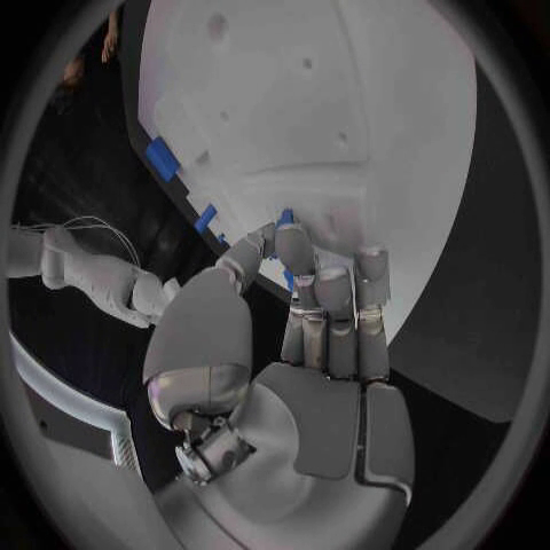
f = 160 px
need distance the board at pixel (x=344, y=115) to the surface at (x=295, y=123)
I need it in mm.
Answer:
27 mm.
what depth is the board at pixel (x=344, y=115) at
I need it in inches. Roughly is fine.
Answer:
2 in.
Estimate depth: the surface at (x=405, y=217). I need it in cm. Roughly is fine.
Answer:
7 cm.
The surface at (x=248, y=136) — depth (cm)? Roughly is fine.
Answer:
9 cm.
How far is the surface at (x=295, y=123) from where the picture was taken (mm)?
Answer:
65 mm.
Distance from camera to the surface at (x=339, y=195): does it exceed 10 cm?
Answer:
No.
